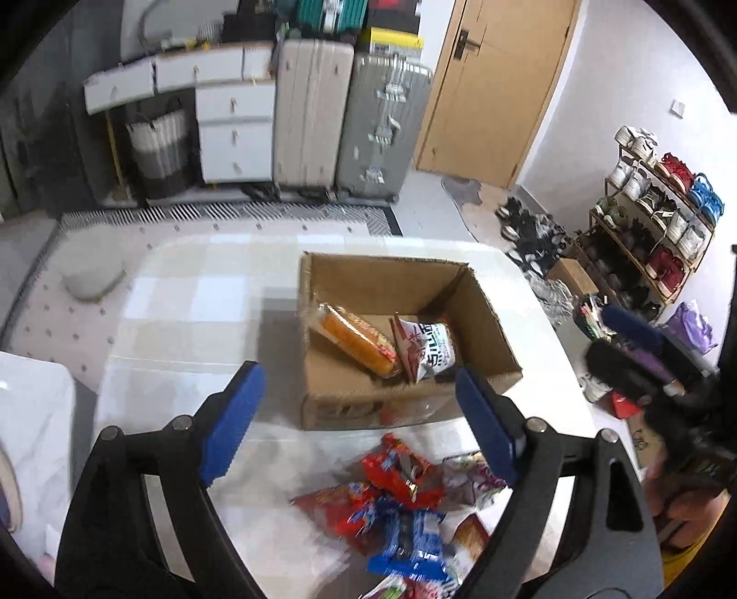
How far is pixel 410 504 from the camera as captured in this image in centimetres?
20.2

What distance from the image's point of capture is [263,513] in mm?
189

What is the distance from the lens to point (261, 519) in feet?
0.604

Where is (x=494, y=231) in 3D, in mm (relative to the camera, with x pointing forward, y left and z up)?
(1682, -873, 377)

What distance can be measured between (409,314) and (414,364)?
0.095 m

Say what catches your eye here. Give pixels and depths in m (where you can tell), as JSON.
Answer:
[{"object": "clear plastic wrapper", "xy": [357, 339]}, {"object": "pale checked tabletop", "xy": [184, 314], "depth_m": 0.316}, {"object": "open brown cardboard box", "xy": [401, 350], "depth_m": 0.322}]

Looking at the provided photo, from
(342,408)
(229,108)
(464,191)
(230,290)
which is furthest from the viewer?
(464,191)

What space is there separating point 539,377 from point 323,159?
1395 mm

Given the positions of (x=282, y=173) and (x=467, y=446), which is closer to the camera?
(x=467, y=446)

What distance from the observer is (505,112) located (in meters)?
1.750

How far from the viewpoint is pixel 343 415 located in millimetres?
233

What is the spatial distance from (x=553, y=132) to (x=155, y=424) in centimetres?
294.1

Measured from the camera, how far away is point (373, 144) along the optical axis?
1344mm

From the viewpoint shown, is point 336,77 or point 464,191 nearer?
point 336,77

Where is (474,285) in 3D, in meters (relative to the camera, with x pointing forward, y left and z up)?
(0.318, -0.134, 0.003)

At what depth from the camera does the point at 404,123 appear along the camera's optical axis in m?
1.275

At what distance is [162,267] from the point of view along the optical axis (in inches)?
14.03

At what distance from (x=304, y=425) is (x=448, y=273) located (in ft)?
0.783
